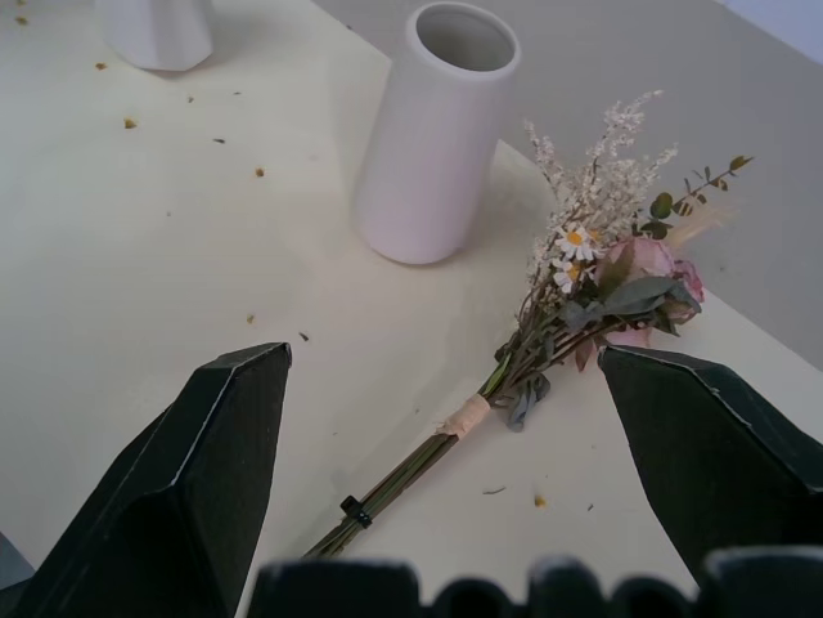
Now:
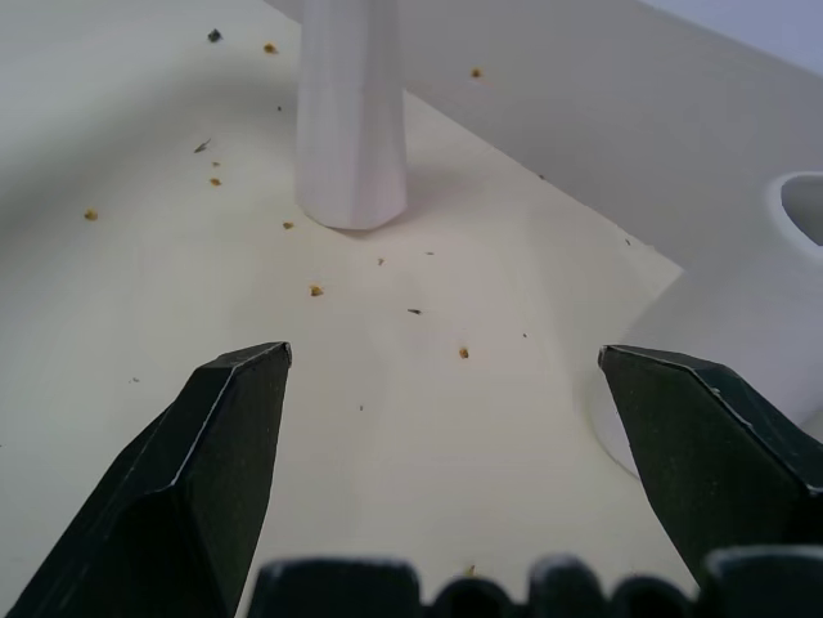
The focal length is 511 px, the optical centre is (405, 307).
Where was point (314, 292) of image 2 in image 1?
[128, 125]
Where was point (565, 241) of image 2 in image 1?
[361, 83]
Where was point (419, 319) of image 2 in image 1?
[223, 147]
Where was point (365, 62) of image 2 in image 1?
out of view
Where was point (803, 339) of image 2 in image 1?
[437, 122]
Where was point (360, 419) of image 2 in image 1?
[167, 222]
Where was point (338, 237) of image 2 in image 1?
[151, 78]
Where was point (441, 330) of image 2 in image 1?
[242, 155]
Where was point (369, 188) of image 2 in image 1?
[168, 29]
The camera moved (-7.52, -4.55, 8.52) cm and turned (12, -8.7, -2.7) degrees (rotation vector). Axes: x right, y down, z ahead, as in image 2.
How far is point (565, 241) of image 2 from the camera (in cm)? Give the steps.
Match in image 1: (361, 83)
Lens distortion: small
Corrected for the turn = (361, 83) rotated by (-12, 8.7, 2.7) degrees = (447, 202)
Shift in x = 447 - 565 = -118 px
Pixels from centre = 447 - 405 = 42 px
Depth = (focal length × move right - pixels from centre × move ahead) / shift = (511 × (-7.52) - 42 × 8.52) / (-118) = (-3842.72 - 357.84) / (-118) = -4200.56 / (-118) = 35.6 cm
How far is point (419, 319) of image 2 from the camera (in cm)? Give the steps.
Match in image 1: (223, 147)
Lens distortion: small
Corrected for the turn = (223, 147) rotated by (-12, 8.7, 2.7) degrees = (317, 257)
Shift in x = 317 - 419 = -102 px
Pixels from centre = 317 - 405 = -88 px
Depth = (focal length × move right - pixels from centre × move ahead) / shift = (511 × (-7.52) - (-88) × 8.52) / (-102) = (-3842.72 - (-749.76)) / (-102) = -3092.96 / (-102) = 30.3 cm
